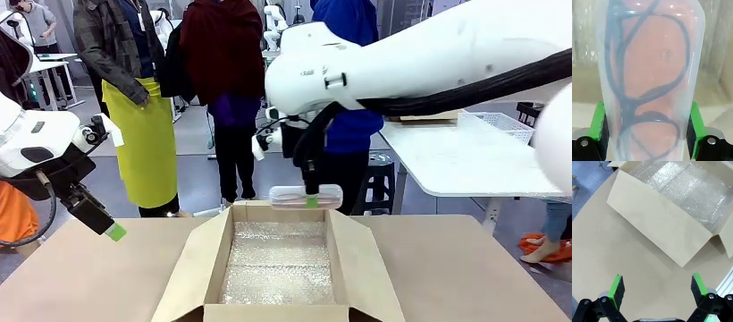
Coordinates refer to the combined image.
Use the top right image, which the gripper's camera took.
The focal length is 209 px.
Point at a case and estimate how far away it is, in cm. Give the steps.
Location: (649, 85)
Endpoints: (600, 80), (694, 91)
Size in pixels = sqrt((694 - 600)^2 + (91 - 80)^2) = 95 px
Real size ≈ 5.8 cm
Distance = focal length * real size / size in pixels = 209 * 5.8 / 95 = 12.8 cm
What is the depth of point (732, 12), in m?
0.261
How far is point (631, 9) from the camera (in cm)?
10.3
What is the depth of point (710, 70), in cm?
32.0
